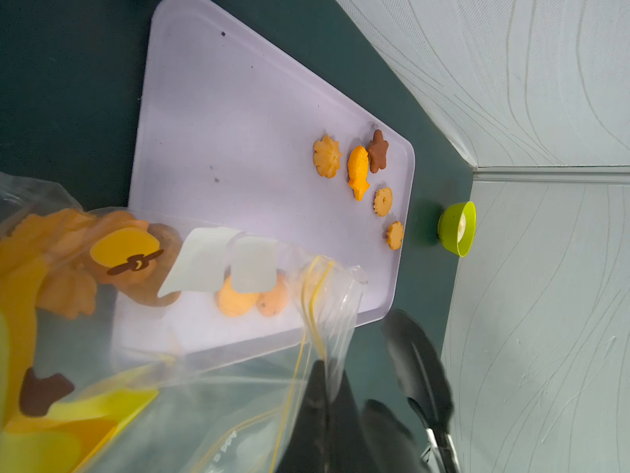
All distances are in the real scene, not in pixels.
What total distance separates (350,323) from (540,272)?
73.2 cm

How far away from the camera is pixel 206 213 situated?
0.728 feet

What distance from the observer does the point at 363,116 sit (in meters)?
0.335

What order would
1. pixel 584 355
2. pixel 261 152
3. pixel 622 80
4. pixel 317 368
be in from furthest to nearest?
pixel 584 355 → pixel 622 80 → pixel 261 152 → pixel 317 368

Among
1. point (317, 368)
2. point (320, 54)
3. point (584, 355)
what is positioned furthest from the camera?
point (584, 355)

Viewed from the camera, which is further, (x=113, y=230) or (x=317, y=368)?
(x=113, y=230)

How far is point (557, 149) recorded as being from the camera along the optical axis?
1.723ft

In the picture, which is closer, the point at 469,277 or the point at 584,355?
the point at 584,355

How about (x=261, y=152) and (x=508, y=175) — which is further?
(x=508, y=175)

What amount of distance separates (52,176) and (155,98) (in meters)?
0.075

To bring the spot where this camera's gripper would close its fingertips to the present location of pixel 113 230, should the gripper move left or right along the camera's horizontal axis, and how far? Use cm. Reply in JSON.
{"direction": "left", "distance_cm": 12.4}

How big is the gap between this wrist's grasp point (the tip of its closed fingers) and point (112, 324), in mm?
153

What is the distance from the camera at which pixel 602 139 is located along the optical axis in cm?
44.8

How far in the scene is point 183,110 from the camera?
0.650ft

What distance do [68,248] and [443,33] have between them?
0.405m

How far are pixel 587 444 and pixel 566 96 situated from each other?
647 millimetres

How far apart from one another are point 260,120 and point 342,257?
0.620 feet

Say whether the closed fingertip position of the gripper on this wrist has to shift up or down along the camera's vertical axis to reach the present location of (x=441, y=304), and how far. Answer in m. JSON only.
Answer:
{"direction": "down", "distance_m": 0.108}

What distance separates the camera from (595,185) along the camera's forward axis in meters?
0.570

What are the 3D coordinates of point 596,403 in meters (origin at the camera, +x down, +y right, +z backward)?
(0.323, 0.583, -0.533)

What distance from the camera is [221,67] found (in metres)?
0.212

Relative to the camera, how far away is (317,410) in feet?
0.238

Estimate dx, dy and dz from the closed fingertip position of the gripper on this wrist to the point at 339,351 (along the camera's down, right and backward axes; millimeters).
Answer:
(-9, 5, -1)

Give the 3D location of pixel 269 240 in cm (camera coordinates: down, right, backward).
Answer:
(0.3, -4.4, -26.3)

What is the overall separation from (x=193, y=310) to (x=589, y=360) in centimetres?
78.0

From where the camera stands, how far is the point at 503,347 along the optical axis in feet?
2.139

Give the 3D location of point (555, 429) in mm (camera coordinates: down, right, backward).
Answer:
(394, 529, -570)
